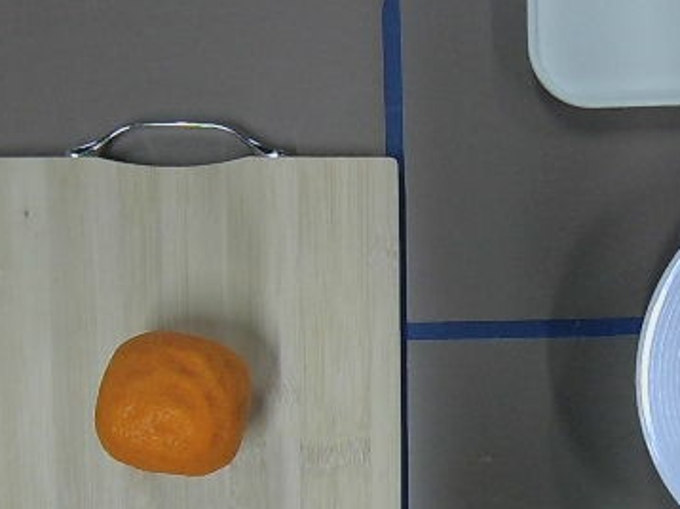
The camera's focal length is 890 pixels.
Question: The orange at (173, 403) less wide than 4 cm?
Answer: nope

